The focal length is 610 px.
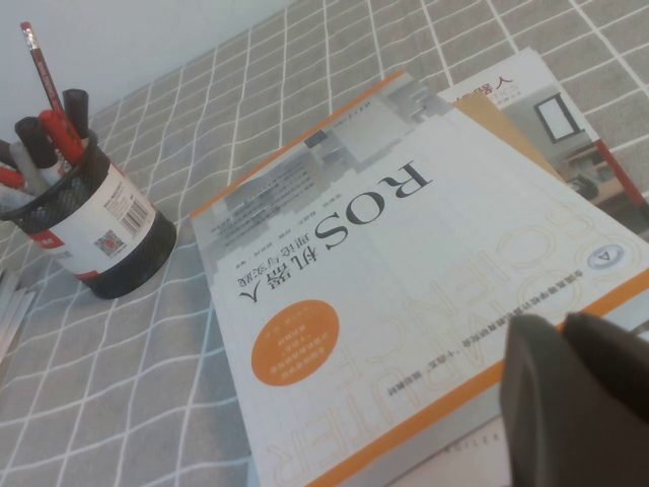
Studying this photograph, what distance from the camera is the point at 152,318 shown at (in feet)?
1.422

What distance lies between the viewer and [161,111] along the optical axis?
699 mm

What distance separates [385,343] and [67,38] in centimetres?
63.3

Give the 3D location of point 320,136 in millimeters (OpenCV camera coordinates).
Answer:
(3, -80, 430)

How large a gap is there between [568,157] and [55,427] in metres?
0.358

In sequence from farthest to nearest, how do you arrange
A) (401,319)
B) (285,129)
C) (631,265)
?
1. (285,129)
2. (401,319)
3. (631,265)

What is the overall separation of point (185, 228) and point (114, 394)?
148 mm

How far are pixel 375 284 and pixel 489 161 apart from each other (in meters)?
0.090

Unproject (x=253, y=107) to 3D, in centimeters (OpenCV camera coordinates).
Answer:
(-6.1, -13.8, 59.0)

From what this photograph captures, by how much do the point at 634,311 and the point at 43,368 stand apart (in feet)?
1.307

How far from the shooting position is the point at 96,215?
426mm

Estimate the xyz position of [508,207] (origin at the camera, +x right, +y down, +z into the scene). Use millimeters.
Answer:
(92, -21, 293)

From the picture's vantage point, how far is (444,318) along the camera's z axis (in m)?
0.269

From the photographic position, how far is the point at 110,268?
1.474ft

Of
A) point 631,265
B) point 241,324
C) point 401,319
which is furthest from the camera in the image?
point 241,324

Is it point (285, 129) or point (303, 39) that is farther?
point (303, 39)

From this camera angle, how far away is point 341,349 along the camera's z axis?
28.8 cm

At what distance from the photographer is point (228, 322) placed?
344 mm

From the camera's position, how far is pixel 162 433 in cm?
35.3

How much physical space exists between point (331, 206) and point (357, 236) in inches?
1.58

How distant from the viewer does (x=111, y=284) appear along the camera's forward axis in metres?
0.460

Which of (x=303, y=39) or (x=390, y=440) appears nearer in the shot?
(x=390, y=440)
